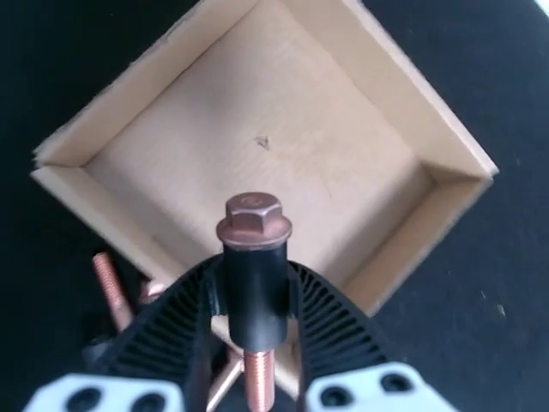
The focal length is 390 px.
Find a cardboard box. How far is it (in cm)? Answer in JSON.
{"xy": [290, 99], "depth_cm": 21.7}
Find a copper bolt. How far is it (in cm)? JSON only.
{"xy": [121, 312], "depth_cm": 21.0}
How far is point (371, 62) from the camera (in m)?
0.203
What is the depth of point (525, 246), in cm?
24.9
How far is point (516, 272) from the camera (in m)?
0.248
